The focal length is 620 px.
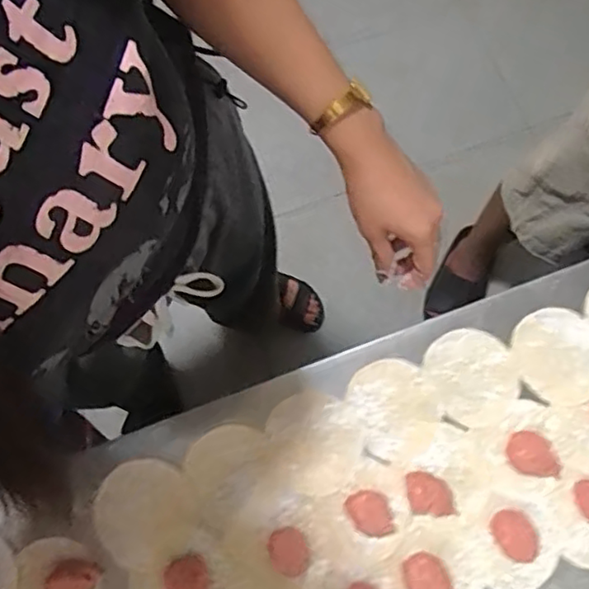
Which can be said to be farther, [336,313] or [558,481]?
[336,313]

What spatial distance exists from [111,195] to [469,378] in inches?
15.79

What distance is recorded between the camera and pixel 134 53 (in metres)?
0.22

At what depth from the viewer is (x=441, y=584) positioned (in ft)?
1.64

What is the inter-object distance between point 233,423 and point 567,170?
2.129ft

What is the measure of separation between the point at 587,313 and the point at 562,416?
0.319 ft

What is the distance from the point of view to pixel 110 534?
507 mm

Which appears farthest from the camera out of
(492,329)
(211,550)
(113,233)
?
(492,329)

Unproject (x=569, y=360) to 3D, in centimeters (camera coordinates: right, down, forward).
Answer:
(24.3, 5.8, 55.3)

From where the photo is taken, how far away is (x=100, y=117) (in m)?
0.22

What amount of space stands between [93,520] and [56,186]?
377mm

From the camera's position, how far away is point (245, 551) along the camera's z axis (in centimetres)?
50.7

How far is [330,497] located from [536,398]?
19.8 centimetres

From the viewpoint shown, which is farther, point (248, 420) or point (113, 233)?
point (248, 420)

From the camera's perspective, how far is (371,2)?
1755 mm

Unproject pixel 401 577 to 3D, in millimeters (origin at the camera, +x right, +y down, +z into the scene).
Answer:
(86, 228, 504)

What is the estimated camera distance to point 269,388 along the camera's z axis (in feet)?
1.79

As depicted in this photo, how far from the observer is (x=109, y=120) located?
0.721 ft

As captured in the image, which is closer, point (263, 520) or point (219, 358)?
point (263, 520)

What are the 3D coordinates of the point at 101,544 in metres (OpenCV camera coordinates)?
(-0.156, 0.203, 0.506)

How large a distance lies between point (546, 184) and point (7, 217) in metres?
0.90

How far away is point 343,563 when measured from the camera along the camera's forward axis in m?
0.51

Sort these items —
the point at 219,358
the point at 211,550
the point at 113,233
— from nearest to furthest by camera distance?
the point at 113,233
the point at 211,550
the point at 219,358
